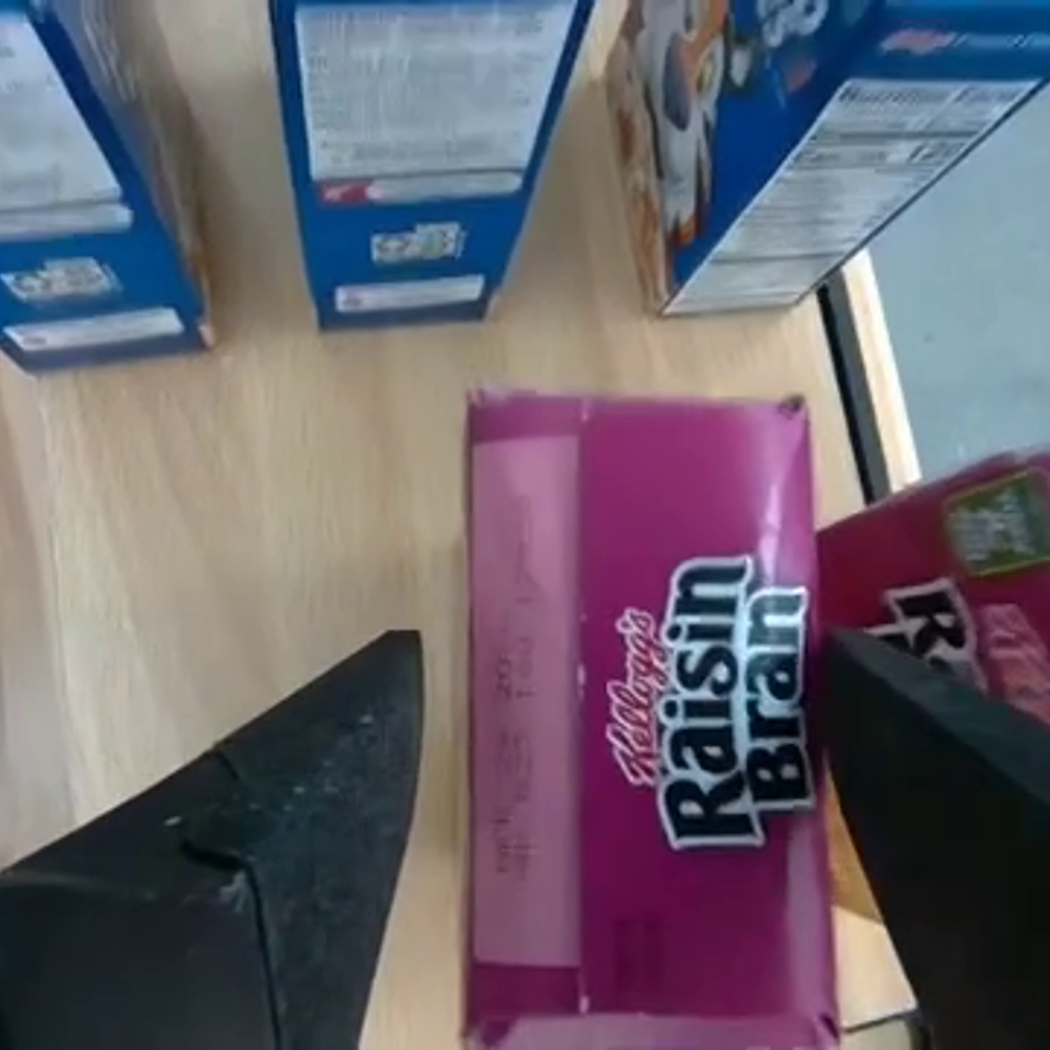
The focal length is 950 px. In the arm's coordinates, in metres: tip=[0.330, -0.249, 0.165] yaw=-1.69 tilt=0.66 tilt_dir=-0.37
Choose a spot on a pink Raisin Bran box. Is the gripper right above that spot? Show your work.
Pink Raisin Bran box: at (646, 701)
Going straight down, the gripper lands at: (645, 681)
Error right in the image ≈ -0.003 m
Error up in the image ≈ -0.002 m
Image right, in the arm's axes = (cos(yaw), sin(yaw)) = (cos(-1.69), sin(-1.69)) = (-0.119, -0.993)
Image up, in the arm's axes = (-sin(yaw), cos(yaw)) = (0.993, -0.119)
Move = error right × image right + error up × image up = -0.003 × (-0.119, -0.993) + (-0.002) × (0.993, -0.119) = (-0.002, 0.003) m
Target = tip + move = (0.330, -0.249) + (-0.002, 0.003) = (0.328, -0.246) m
Length of the move = √((-0.002)² + 0.003²) = 0.004 m
Lined up (within 0.02 m)? 0.004 < 0.02, so yes
